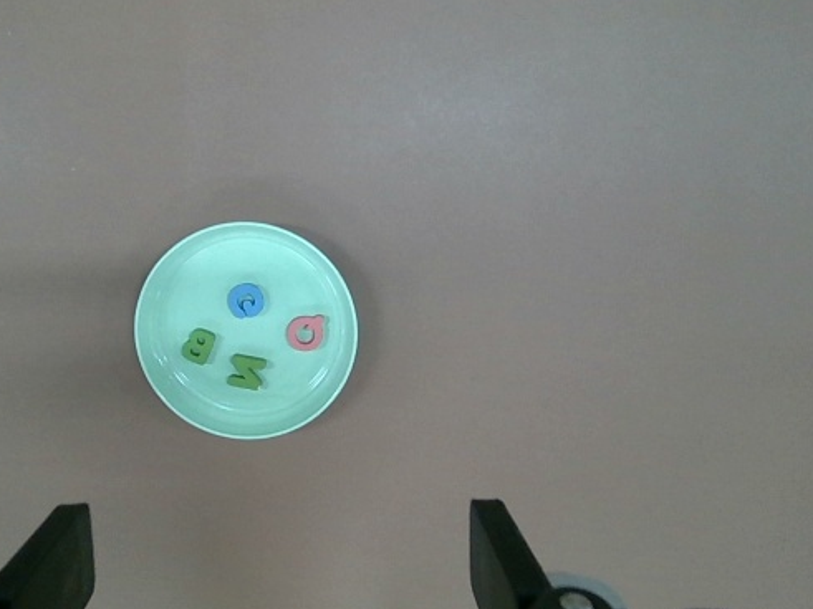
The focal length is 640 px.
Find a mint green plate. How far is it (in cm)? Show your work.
Location: (244, 313)
Endpoints: (134, 330), (356, 330)
Size in pixels = 356 - 134 = 222 px
True size ≈ 19.8 cm
Distance from the camera = focal length · true size / size in pixels = 640 · 19.8 / 222 = 57.1 cm
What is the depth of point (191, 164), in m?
0.575
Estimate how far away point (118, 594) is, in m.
0.642
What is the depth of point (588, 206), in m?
0.570
